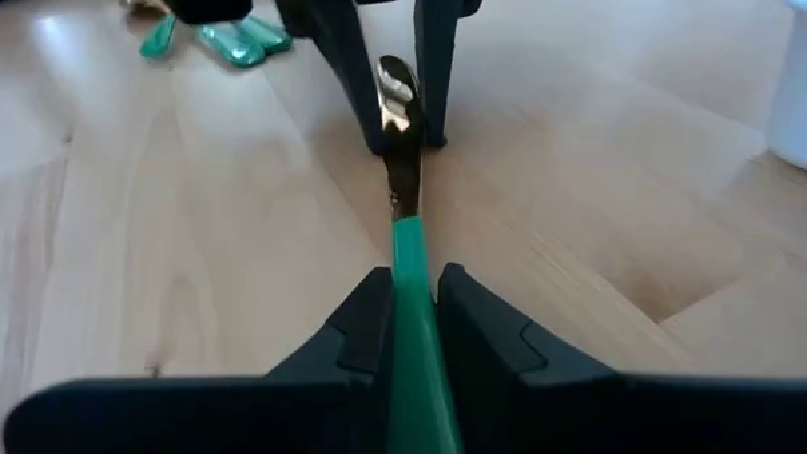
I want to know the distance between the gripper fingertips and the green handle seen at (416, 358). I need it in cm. roughly 2.3 cm
